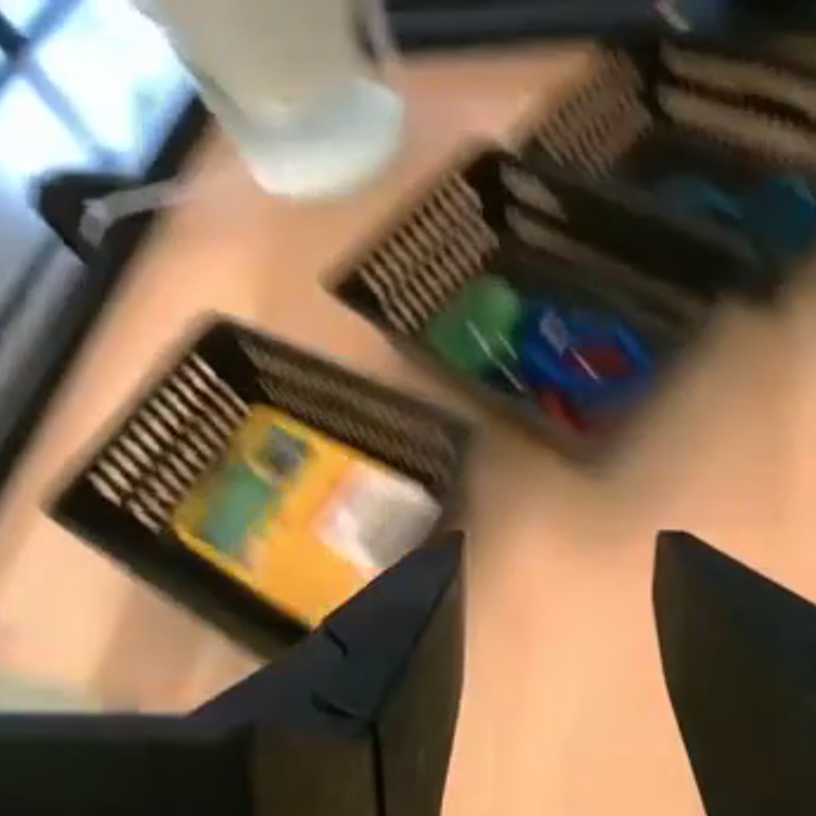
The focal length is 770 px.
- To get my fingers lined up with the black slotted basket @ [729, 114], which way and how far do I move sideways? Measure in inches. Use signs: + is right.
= +4.5
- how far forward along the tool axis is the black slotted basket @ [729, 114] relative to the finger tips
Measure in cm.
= 33.4
